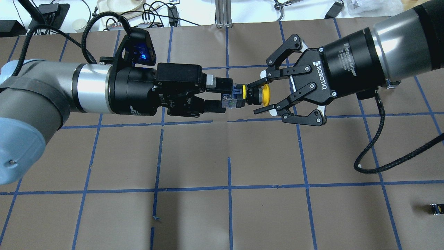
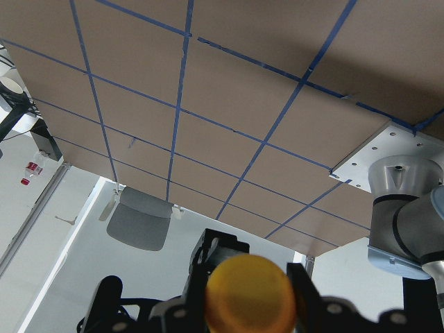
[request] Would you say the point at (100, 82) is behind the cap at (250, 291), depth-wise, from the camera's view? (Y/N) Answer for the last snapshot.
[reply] Y
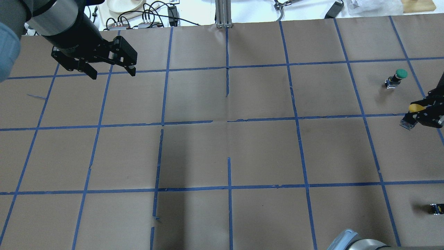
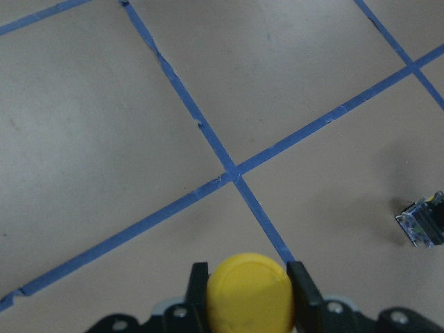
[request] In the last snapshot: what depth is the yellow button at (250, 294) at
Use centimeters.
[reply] 13.2 cm
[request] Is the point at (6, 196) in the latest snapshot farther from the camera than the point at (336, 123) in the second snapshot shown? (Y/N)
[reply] N
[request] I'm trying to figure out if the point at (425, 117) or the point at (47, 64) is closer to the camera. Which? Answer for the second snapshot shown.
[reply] the point at (425, 117)
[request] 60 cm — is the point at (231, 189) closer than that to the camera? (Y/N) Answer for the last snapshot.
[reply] Y
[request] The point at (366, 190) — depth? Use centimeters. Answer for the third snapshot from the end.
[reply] 86.7 cm
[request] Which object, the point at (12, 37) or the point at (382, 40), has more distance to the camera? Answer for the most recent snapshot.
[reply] the point at (382, 40)
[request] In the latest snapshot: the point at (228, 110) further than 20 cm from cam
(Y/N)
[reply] Y
